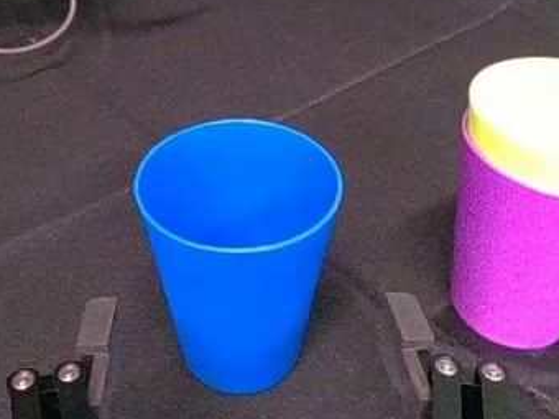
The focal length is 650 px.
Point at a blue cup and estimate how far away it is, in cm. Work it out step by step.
Location: (239, 197)
Endpoints: (218, 122), (293, 367)
Span in pixels = sqrt((293 - 218)^2 + (367 - 122)^2) = 256 px
Real span: about 9.2 cm
Distance from the camera = focal length * real span / span in pixels = 650 * 9.2 / 256 = 23.4 cm
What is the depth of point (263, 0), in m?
0.505
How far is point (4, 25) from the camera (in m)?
0.478
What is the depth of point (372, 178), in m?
0.326
